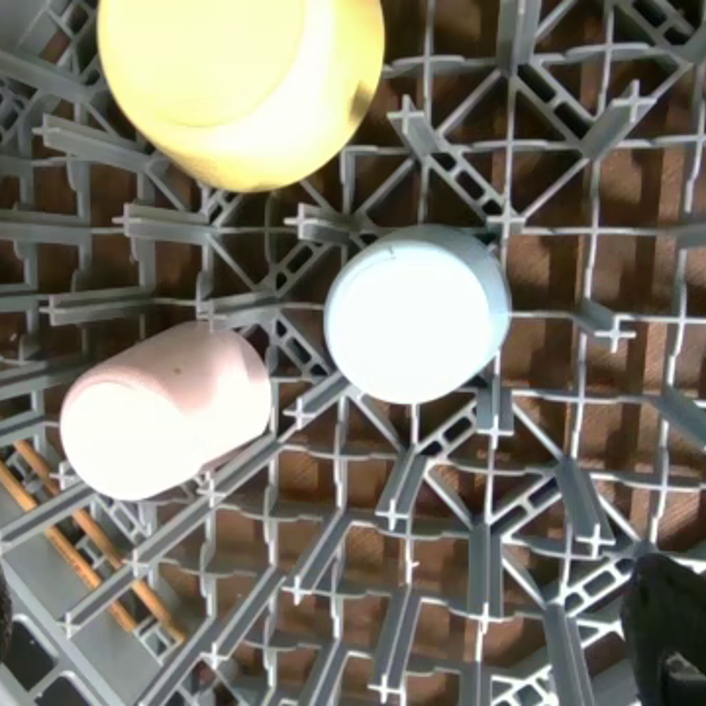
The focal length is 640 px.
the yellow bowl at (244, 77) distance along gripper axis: 186 millimeters
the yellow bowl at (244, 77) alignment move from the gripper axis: Left by 24 millimeters, up by 66 millimeters
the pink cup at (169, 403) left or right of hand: Left
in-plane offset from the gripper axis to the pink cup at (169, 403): Left by 55 millimeters, down by 52 millimeters
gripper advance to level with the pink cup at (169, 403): 149 millimeters
